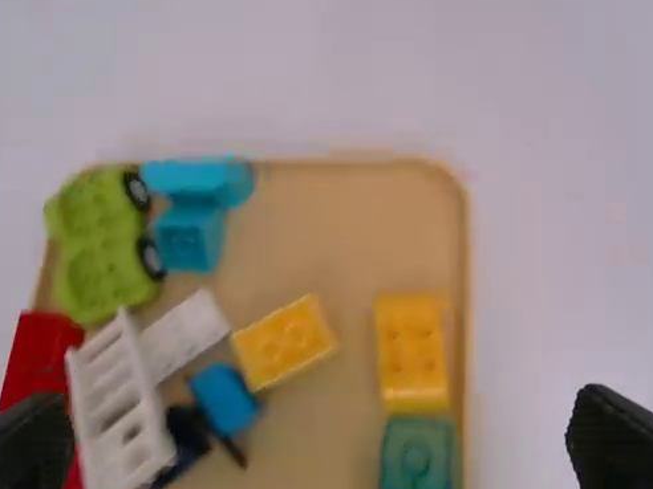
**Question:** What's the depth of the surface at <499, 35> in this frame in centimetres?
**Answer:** 32.2 centimetres, roughly.

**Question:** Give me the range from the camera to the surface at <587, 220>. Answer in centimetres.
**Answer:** Its depth is about 28.1 centimetres.

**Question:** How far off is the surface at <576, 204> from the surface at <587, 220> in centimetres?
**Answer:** Just about 1.0 centimetres.

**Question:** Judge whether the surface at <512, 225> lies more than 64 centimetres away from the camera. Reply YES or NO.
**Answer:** NO

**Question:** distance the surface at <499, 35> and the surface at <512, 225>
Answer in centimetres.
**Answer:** approx 12.6 centimetres

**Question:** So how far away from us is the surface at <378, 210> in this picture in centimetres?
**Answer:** Close to 30.7 centimetres.

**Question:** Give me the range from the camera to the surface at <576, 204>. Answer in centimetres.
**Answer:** The surface at <576, 204> sits about 28.4 centimetres away.

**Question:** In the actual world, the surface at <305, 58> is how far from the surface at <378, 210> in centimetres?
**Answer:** Roughly 12.3 centimetres in a straight line.

